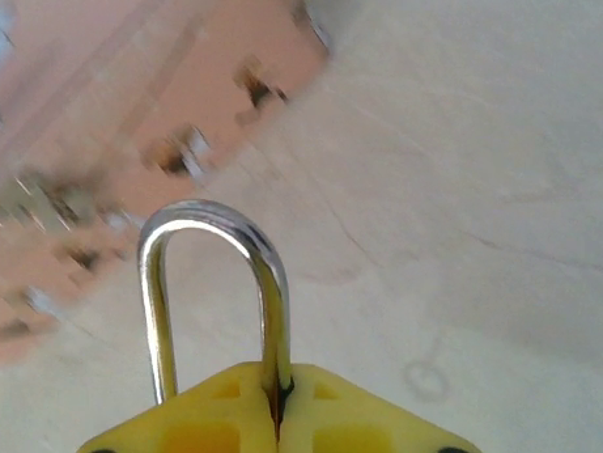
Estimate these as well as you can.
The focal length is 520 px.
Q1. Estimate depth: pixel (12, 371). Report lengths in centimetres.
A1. 25.3 cm

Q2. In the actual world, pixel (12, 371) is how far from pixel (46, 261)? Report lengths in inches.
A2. 3.4 in

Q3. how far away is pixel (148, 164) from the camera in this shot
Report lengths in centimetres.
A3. 20.1 cm

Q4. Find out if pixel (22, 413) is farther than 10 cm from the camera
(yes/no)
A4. yes

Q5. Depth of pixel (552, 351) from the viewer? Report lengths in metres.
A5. 0.167 m

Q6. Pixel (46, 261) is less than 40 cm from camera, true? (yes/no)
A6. yes

